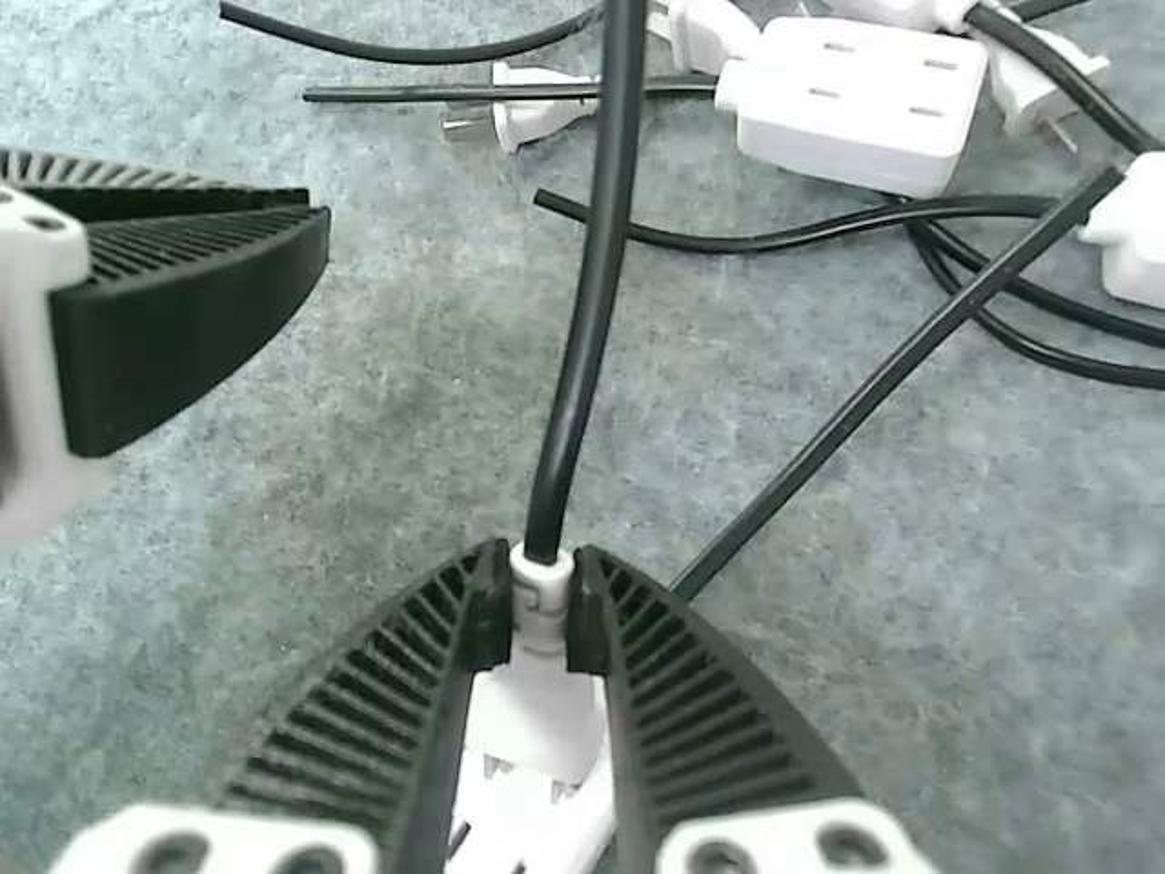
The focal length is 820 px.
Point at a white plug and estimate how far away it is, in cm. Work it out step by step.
Position in the image: (863, 104)
Edge pixels: (722, 74), (968, 124)
Apparent span = √((968 - 722)² + (124 - 74)²) = 251 px
Physical span ≈ 5.6 cm
Distance = focal length × physical span / apparent span = 820 × 5.6 / 251 = 18.3 cm
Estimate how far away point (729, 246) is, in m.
0.205
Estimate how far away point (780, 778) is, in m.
0.084
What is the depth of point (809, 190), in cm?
21.1
